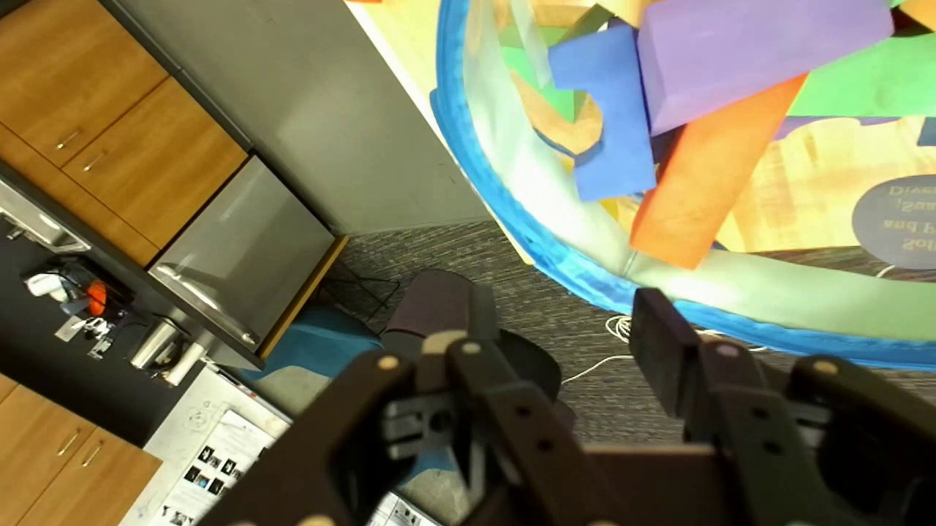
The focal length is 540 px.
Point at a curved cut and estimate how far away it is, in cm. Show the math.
Location: (629, 120)
Opposite edges: (590, 34), (617, 196)
Size in pixels = √((617 - 590)² + (196 - 34)²) = 164 px
Actual size ≈ 8.2 cm
Distance = focal length × actual size / size in pixels = 540 × 8.2 / 164 = 27.0 cm
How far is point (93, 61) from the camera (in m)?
2.051
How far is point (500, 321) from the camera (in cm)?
259.2
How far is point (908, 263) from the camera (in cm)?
25.8
